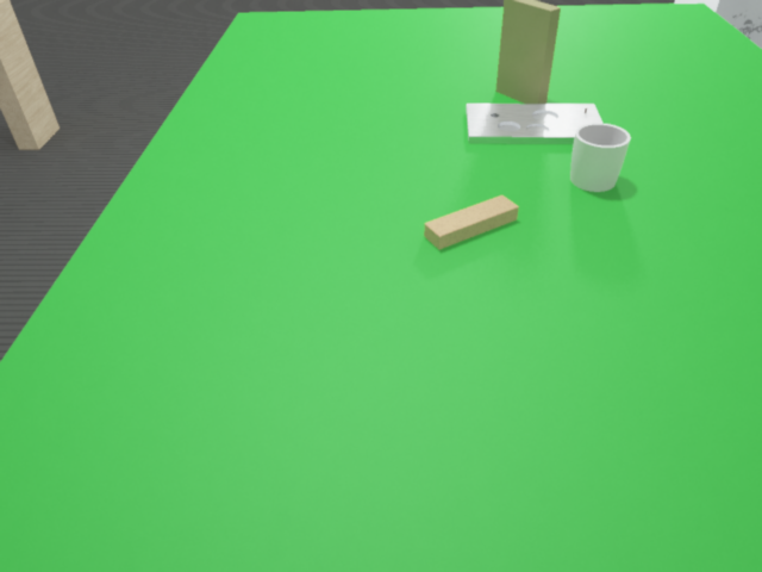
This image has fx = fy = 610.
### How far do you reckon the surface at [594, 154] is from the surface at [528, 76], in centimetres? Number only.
30.1

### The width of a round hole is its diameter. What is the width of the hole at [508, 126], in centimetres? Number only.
3.7

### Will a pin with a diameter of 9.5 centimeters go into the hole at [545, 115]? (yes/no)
No

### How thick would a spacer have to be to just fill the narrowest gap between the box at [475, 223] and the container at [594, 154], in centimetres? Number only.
12.3

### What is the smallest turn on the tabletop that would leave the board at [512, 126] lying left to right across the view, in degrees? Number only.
4

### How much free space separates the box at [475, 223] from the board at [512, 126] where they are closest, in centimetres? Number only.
18.8

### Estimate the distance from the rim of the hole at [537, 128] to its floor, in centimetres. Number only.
0.4

